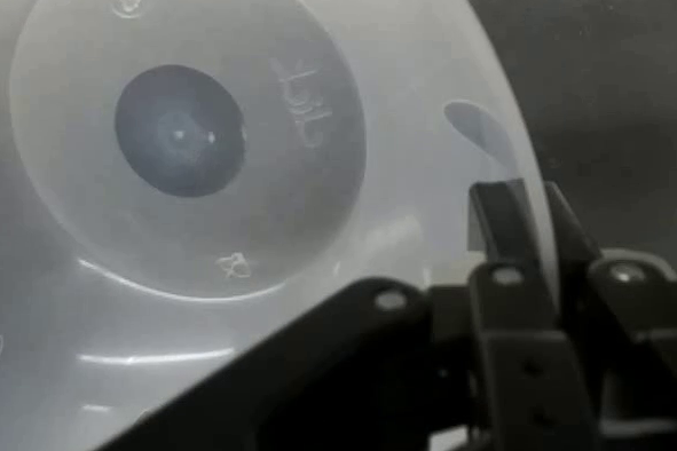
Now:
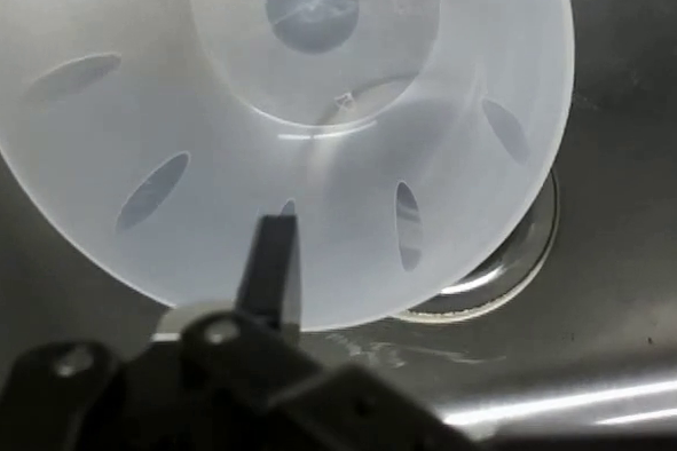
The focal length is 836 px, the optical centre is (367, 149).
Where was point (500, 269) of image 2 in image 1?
hidden
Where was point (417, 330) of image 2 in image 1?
hidden
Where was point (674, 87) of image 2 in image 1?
[590, 176]
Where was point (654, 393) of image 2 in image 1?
out of view
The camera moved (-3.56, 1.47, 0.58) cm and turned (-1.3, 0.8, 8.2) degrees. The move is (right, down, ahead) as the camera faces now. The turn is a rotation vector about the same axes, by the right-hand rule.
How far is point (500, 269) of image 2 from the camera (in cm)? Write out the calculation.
In image 1: hidden, so can't triangulate
Depth by eye: about 36.3 cm
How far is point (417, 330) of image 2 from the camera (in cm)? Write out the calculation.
In image 1: hidden, so can't triangulate
Depth by eye: about 37.9 cm
